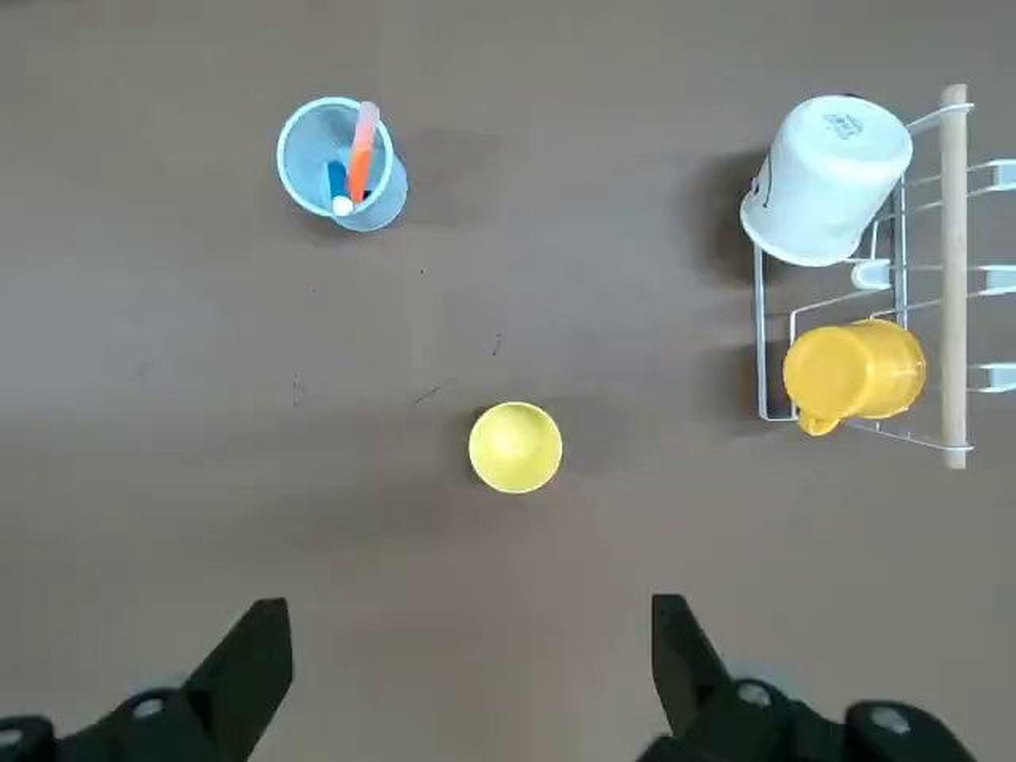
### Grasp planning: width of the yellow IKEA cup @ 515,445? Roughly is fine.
Approx. 8 centimetres

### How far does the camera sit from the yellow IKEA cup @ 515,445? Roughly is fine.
Approx. 56 centimetres

